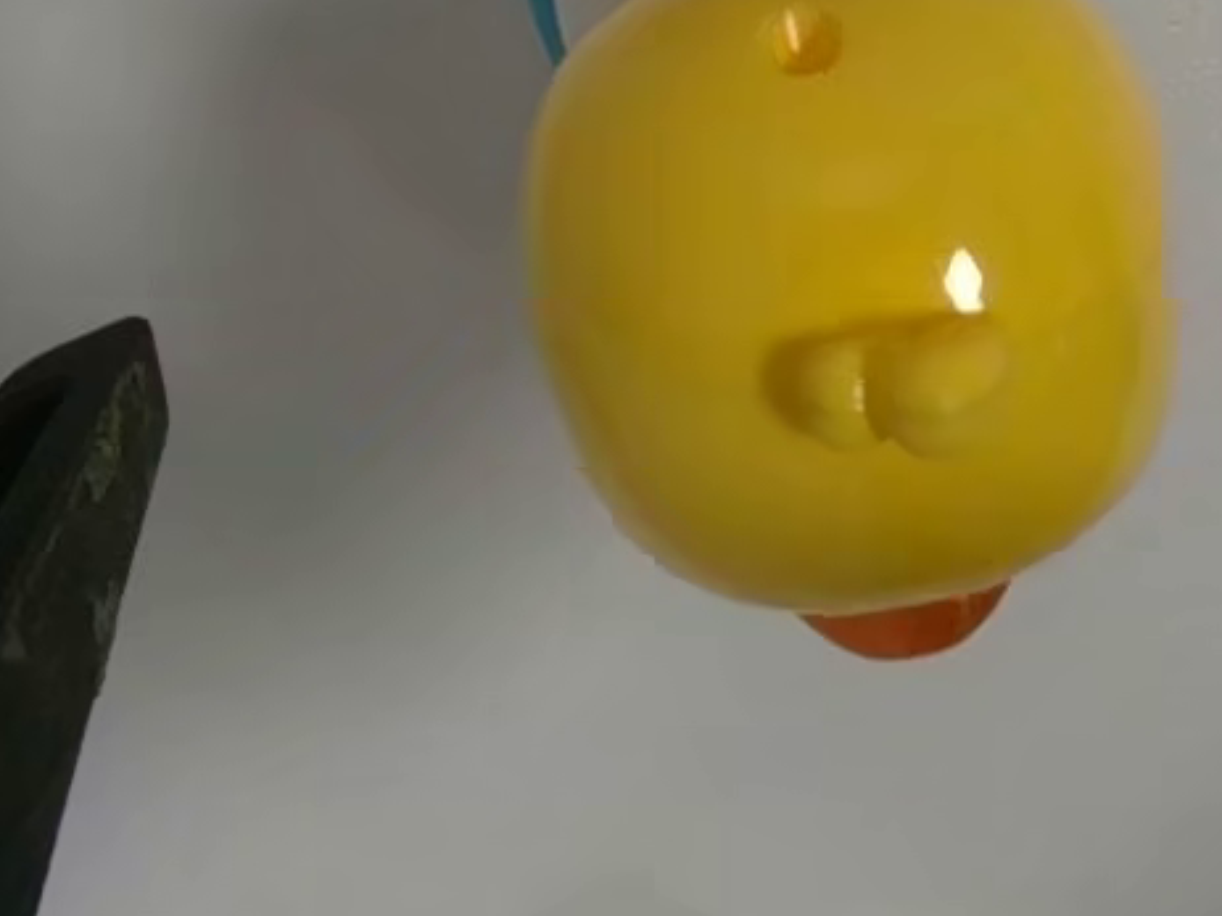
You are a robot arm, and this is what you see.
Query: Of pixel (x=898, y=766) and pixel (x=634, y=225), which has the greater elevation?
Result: Pixel (x=634, y=225).
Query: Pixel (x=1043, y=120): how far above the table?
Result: 11.4 centimetres.
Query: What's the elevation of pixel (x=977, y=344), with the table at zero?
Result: 12.3 centimetres.
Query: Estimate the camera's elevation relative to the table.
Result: 22.2 centimetres.
